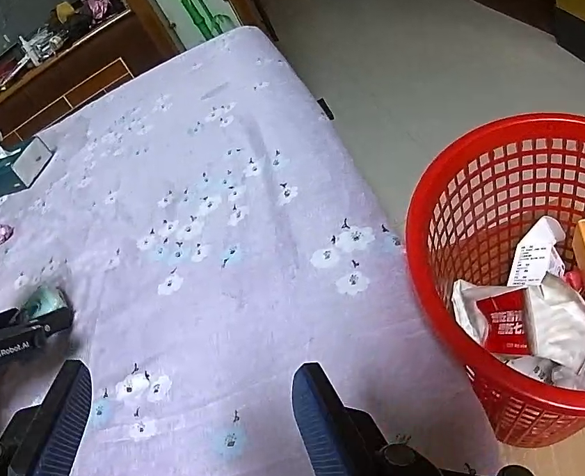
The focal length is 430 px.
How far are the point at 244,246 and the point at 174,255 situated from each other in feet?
0.217

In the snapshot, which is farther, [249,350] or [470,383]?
[249,350]

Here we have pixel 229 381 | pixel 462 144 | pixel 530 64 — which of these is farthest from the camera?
pixel 530 64

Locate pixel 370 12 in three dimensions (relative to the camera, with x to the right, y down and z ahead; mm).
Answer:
(603, -1508, 2592)

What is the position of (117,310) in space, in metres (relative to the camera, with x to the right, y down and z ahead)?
(-0.140, 0.058, 0.320)

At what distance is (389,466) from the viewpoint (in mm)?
72

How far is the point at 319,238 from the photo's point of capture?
290 mm

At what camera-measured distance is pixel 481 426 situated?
6.97 inches

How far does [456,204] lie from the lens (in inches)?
10.88

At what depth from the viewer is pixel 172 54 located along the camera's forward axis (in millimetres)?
1118

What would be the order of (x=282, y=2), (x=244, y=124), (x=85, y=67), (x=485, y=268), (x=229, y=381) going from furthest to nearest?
(x=282, y=2)
(x=85, y=67)
(x=244, y=124)
(x=485, y=268)
(x=229, y=381)

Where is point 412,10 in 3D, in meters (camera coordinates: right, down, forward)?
(0.848, -1.436, 2.404)

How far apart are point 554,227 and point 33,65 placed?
1.304m

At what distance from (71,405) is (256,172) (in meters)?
0.314

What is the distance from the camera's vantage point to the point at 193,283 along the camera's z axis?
1.022 feet

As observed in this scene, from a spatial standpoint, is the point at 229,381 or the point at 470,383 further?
the point at 229,381

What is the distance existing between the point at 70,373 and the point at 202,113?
473 mm

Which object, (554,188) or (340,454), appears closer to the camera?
(340,454)

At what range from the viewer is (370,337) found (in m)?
0.228

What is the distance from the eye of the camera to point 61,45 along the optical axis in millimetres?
977

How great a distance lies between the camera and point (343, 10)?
9.091ft

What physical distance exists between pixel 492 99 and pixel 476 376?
5.601 feet

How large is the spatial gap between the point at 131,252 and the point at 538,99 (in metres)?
1.723
